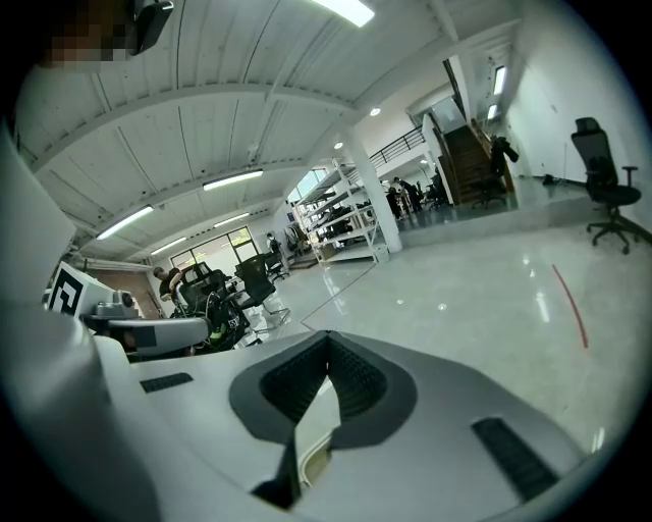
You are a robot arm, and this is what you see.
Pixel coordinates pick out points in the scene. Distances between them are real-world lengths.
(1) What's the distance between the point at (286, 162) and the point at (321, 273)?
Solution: Roughly 2.83 metres
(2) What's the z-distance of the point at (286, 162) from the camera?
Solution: Roughly 3.34 metres
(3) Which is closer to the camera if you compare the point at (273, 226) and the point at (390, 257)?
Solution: The point at (390, 257)
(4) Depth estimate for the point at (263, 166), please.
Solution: Roughly 3.02 metres
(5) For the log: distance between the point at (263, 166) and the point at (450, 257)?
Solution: Roughly 3.88 metres
